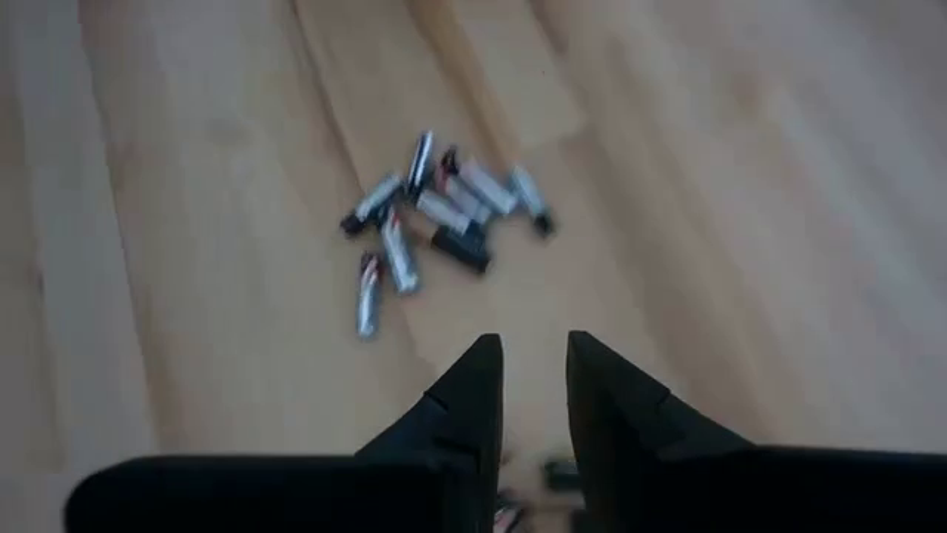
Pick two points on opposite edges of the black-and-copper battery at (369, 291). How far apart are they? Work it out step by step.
Real size ~ 4.5 cm
Opposite edges: (366, 338), (372, 252)
Size in the image = sqrt((372 - 366)**2 + (338 - 252)**2) = 86 px
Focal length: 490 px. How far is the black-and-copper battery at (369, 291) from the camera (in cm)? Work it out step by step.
Distance = focal length * real size / size in the image = 490 * 4.5 / 86 = 25.6 cm
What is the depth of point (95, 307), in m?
0.261
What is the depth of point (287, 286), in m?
0.259
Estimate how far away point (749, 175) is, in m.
0.265
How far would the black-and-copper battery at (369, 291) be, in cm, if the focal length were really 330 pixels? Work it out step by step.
Distance = focal length * real size / size in the image = 330 * 4.5 / 86 = 17.3 cm
